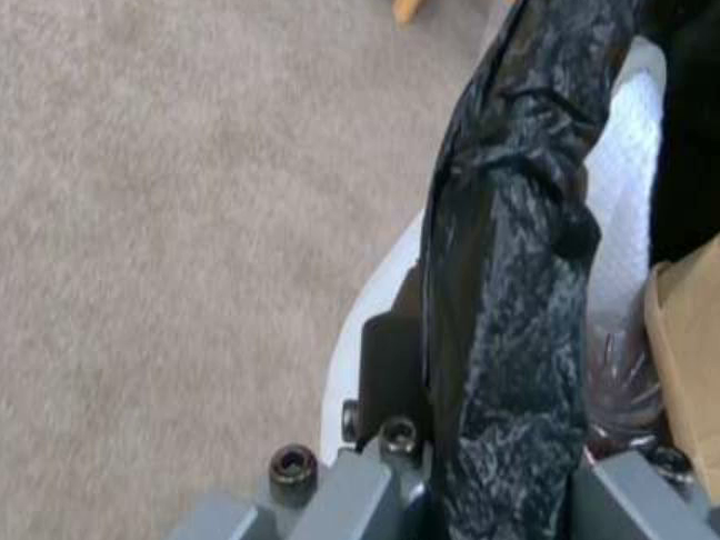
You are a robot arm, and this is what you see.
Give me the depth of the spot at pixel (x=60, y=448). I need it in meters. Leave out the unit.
0.451
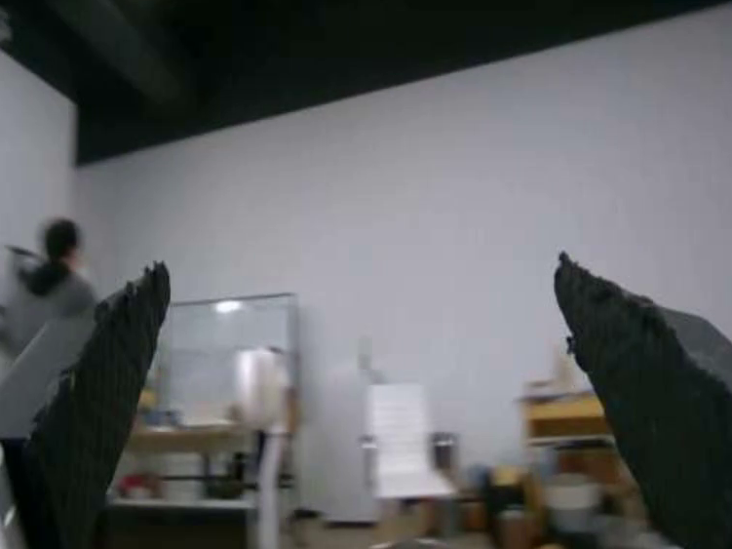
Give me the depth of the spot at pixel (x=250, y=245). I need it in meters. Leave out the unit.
4.855
